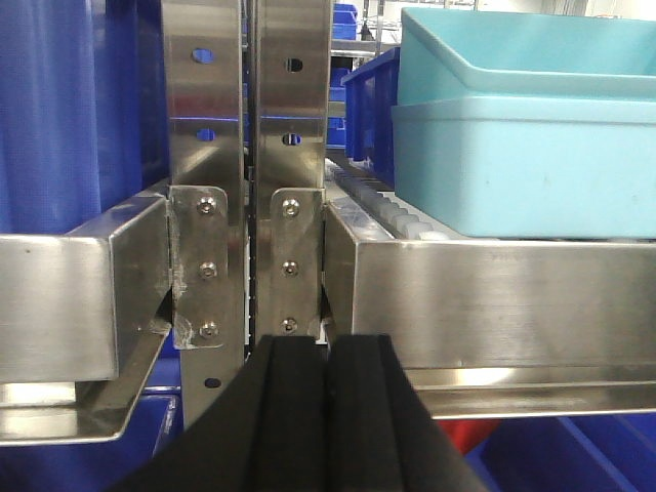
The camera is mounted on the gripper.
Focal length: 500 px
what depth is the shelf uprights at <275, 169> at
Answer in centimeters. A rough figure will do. ~34 cm
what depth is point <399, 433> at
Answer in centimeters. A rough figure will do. ~8 cm
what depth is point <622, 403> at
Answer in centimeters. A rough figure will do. ~30 cm
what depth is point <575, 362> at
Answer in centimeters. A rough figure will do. ~29 cm
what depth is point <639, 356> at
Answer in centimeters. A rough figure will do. ~29 cm
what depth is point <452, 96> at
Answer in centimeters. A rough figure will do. ~40 cm
